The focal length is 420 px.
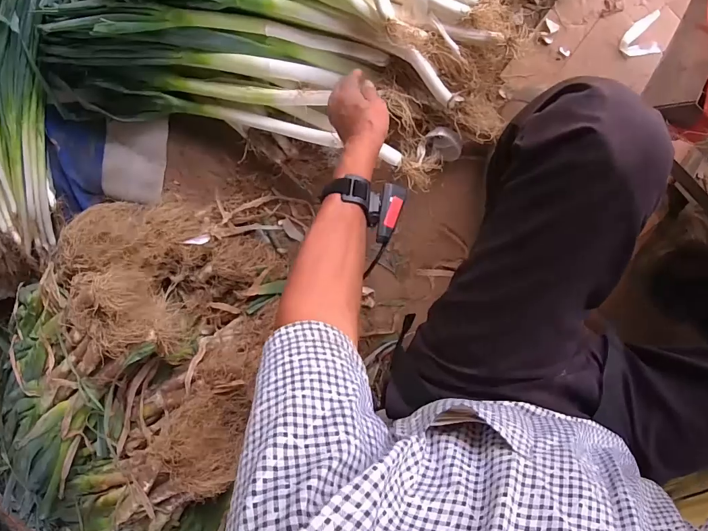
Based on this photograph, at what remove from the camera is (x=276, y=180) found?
2.614 ft

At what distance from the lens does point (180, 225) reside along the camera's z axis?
2.656ft

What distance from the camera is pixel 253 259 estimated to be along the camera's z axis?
815 millimetres

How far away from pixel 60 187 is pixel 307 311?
1.018m

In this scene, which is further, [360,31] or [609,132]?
[360,31]

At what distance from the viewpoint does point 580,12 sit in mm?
554

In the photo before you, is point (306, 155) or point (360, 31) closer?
point (360, 31)

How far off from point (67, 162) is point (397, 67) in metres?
0.914

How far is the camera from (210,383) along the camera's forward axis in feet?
2.313

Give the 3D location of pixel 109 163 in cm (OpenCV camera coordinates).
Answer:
(-62.1, -25.7, 89.2)

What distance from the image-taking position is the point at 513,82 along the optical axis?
2.051 ft

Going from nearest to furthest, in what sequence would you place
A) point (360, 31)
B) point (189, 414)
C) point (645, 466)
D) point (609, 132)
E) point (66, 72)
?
1. point (609, 132)
2. point (645, 466)
3. point (360, 31)
4. point (189, 414)
5. point (66, 72)

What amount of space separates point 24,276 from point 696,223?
178.2 cm

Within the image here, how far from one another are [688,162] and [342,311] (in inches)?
28.75

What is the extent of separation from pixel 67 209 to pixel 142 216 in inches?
17.47

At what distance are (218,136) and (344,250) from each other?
0.490m

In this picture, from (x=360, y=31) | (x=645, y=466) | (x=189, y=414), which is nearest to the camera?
(x=645, y=466)

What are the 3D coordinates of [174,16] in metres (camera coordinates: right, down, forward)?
(-0.335, -0.454, 0.606)

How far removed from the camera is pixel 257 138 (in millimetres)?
751

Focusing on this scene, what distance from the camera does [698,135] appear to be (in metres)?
0.308

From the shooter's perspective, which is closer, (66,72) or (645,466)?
(645,466)

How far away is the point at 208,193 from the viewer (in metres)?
0.829

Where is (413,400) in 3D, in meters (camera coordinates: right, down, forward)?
(0.065, 0.149, 0.438)
